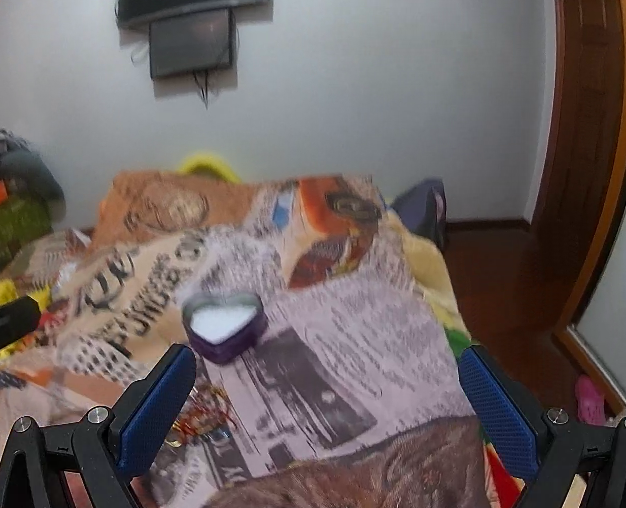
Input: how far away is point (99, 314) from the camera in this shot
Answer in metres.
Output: around 0.35 metres
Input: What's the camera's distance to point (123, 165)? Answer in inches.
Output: around 54 inches
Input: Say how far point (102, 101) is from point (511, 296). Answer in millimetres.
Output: around 2291 millimetres
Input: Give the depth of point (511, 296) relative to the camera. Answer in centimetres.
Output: around 133 centimetres
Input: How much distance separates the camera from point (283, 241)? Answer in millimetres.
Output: around 535 millimetres
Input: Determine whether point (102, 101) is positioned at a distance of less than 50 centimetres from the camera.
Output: no
